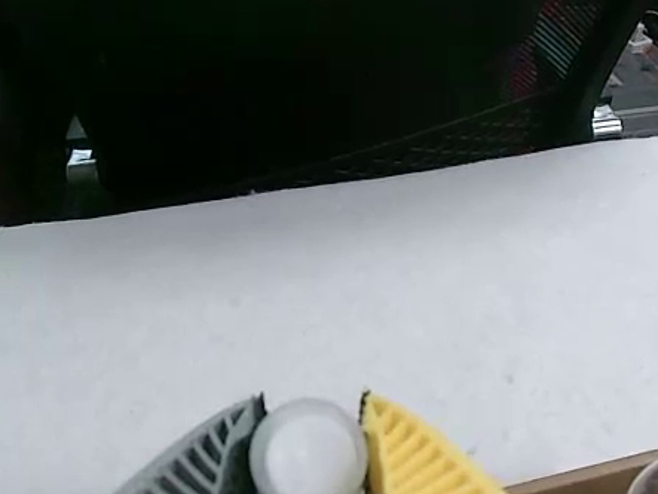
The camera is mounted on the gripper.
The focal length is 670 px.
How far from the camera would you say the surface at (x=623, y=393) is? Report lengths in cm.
27.8 cm
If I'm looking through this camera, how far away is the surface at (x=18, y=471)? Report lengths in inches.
9.8 in
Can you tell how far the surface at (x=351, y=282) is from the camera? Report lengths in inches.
12.5 in
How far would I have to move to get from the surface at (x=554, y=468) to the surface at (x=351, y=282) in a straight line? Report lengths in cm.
12.1 cm
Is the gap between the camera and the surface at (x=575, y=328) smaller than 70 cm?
yes
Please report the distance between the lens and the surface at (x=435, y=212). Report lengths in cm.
35.5 cm
